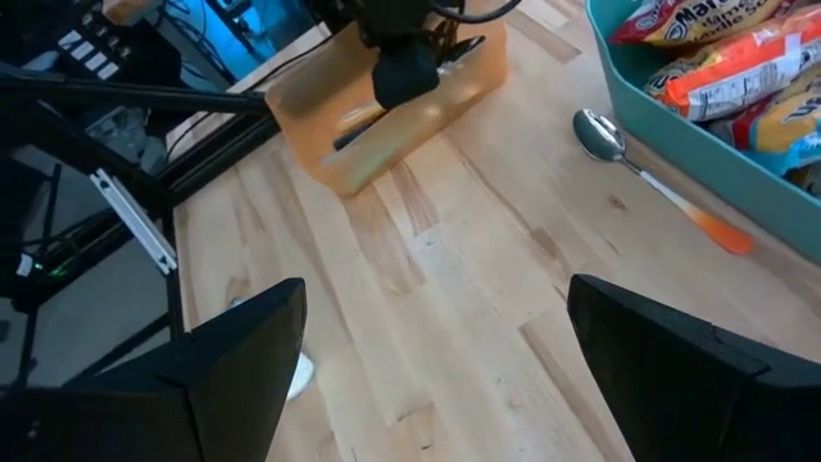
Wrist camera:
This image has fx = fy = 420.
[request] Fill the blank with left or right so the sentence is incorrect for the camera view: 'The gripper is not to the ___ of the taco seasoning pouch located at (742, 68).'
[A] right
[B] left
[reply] B
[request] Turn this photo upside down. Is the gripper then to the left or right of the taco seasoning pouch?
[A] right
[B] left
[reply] A
